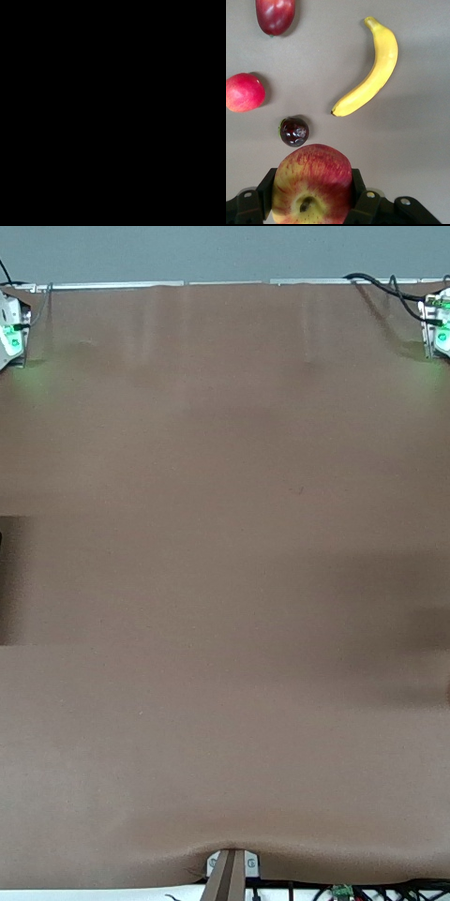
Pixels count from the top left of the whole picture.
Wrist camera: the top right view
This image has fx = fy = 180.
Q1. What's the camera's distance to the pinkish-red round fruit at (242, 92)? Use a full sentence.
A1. By my estimate, the pinkish-red round fruit at (242, 92) is 32.5 cm from the camera.

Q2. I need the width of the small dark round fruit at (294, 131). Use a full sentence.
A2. In reality, the small dark round fruit at (294, 131) is 5.8 cm wide.

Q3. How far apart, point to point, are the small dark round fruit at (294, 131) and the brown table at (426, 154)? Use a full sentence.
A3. The brown table at (426, 154) lies at a distance from the small dark round fruit at (294, 131) of about 29.7 cm.

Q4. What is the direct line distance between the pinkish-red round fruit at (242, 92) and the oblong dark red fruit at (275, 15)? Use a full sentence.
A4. Measured in 3D, the distance from the pinkish-red round fruit at (242, 92) to the oblong dark red fruit at (275, 15) is 14.3 cm.

